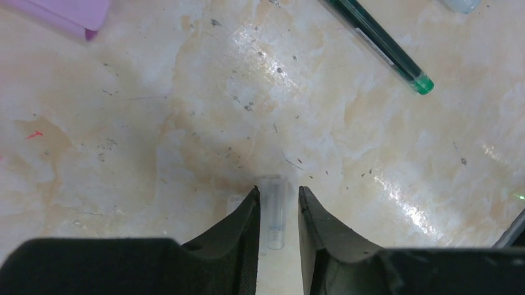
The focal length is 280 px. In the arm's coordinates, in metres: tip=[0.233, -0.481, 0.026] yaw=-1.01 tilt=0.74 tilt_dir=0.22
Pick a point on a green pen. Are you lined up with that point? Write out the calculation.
Green pen: at (371, 32)
Spot straight below the gripper: (276, 189)
Error right in the image: about 0.047 m
Error up in the image: about 0.084 m
Image right, in the arm's axes = (cos(yaw), sin(yaw)) = (cos(-1.01), sin(-1.01)) = (0.532, -0.847)
Image up, in the arm's axes = (-sin(yaw), cos(yaw)) = (0.847, 0.532)
Move = error right * image right + error up * image up = 0.047 * (0.532, -0.847) + 0.084 * (0.847, 0.532) = (0.096, 0.005) m
New position = tip + move = (0.233, -0.481) + (0.096, 0.005) = (0.329, -0.476) m
Length of the move = sqrt(0.096^2 + 0.005^2) = 0.096 m
Lined up (within 0.02 m)? 0.096 >= 0.02, so no
